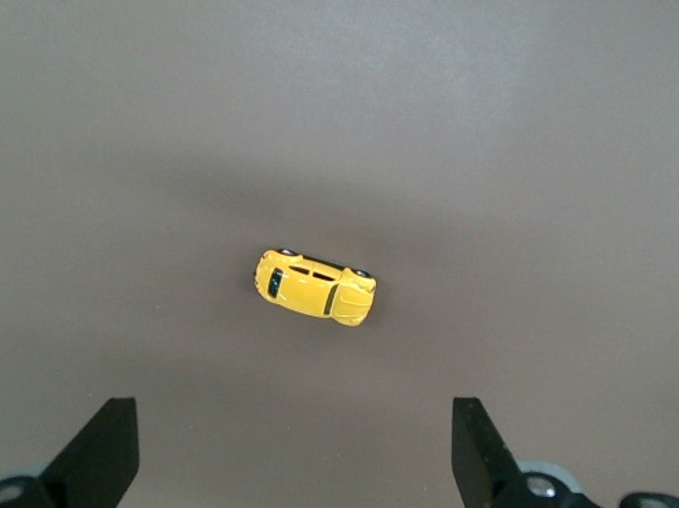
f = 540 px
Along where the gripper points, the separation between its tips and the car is 0.285 metres.
